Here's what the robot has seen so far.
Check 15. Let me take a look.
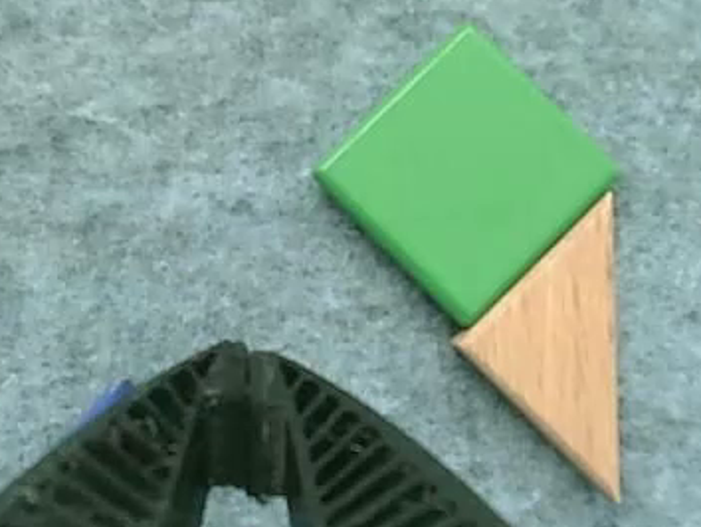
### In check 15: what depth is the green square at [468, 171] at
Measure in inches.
5.5 inches.

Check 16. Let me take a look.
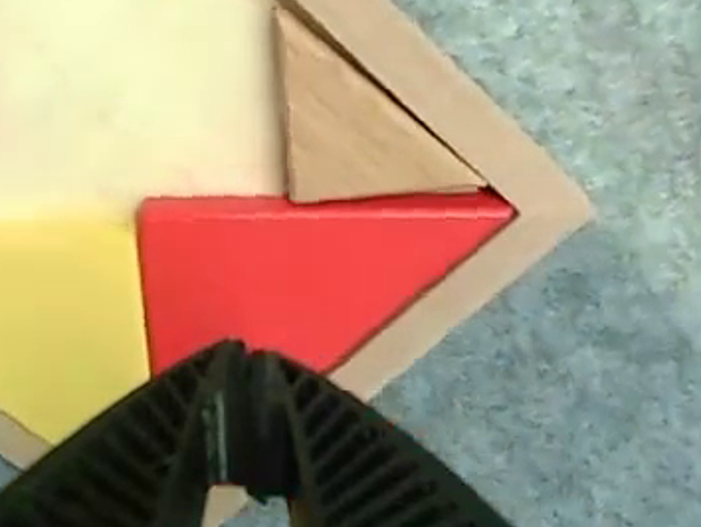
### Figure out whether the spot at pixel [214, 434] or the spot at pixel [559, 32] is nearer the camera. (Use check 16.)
The spot at pixel [214, 434].

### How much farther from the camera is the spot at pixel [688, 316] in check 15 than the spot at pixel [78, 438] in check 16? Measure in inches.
1.9 inches.

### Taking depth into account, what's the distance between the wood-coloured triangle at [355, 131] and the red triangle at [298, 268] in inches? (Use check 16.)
1.1 inches.

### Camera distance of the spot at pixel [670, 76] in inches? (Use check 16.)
6.2 inches.

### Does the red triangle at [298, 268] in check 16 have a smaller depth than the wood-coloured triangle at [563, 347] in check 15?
No.

